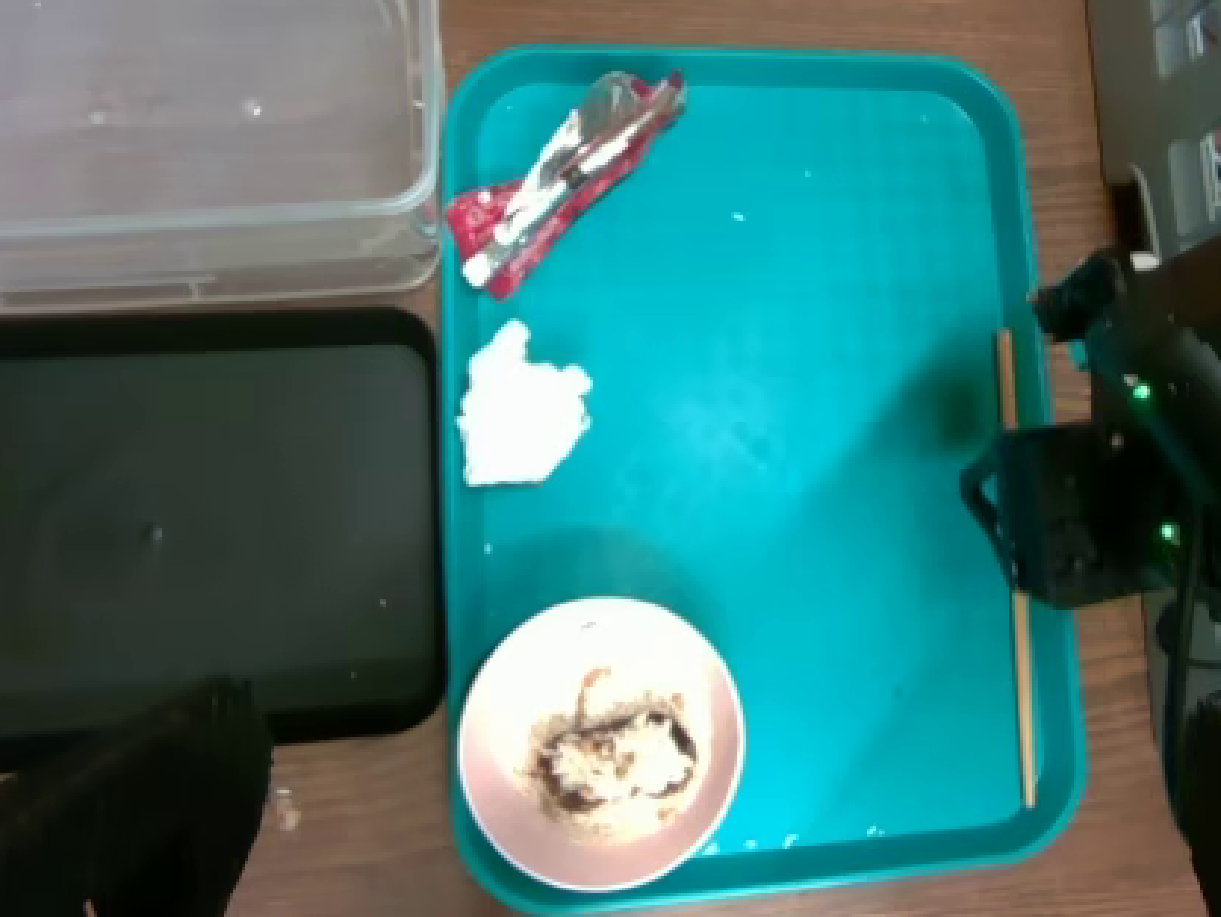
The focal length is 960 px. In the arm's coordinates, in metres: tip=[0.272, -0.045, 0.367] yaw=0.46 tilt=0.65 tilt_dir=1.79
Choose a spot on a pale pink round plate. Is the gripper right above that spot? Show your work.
Pale pink round plate: pixel (617, 635)
Going straight down, the gripper lands at: (590, 598)
Offset right in the image ~ 0.014 m
Offset up in the image ~ -0.017 m
Image right, in the arm's axes = (cos(yaw), sin(yaw)) = (cos(0.46), sin(0.46)) = (0.896, 0.444)
Image up, in the arm's axes = (-sin(yaw), cos(yaw)) = (-0.444, 0.896)
Move = offset right * image right + offset up * image up = 0.014 * (0.896, 0.444) + (-0.017) * (-0.444, 0.896) = (0.020, -0.009) m
Goal = tip + move = (0.272, -0.045) + (0.020, -0.009) = (0.292, -0.054) m
Length of the move = sqrt(0.020**2 + (-0.009)**2) = 0.022 m
Lined up (within 0.02 m)? 0.022 >= 0.02, so no
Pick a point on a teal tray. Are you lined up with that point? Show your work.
Teal tray: pixel (774, 296)
Going straight down, the gripper lands at: (590, 598)
Offset right in the image ~ 0.092 m
Offset up in the image ~ 0.151 m
Image right, in the arm's axes = (cos(yaw), sin(yaw)) = (cos(0.46), sin(0.46)) = (0.896, 0.444)
Image up, in the arm's axes = (-sin(yaw), cos(yaw)) = (-0.444, 0.896)
Move = offset right * image right + offset up * image up = 0.092 * (0.896, 0.444) + 0.151 * (-0.444, 0.896) = (0.015, 0.176) m
Goal = tip + move = (0.272, -0.045) + (0.015, 0.176) = (0.287, 0.131) m
Length of the move = sqrt(0.015**2 + 0.176**2) = 0.177 m
Lined up (within 0.02 m)? 0.177 >= 0.02, so no
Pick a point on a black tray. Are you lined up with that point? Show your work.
Black tray: pixel (113, 502)
Going straight down, the gripper lands at: (590, 598)
Offset right in the image ~ -0.214 m
Offset up in the image ~ 0.040 m
Image right, in the arm's axes = (cos(yaw), sin(yaw)) = (cos(0.46), sin(0.46)) = (0.896, 0.444)
Image up, in the arm's axes = (-sin(yaw), cos(yaw)) = (-0.444, 0.896)
Move = offset right * image right + offset up * image up = -0.214 * (0.896, 0.444) + 0.040 * (-0.444, 0.896) = (-0.210, -0.059) m
Goal = tip + move = (0.272, -0.045) + (-0.210, -0.059) = (0.062, -0.104) m
Length of the move = sqrt((-0.210)**2 + (-0.059)**2) = 0.218 m
Lined up (within 0.02 m)? 0.218 >= 0.02, so no
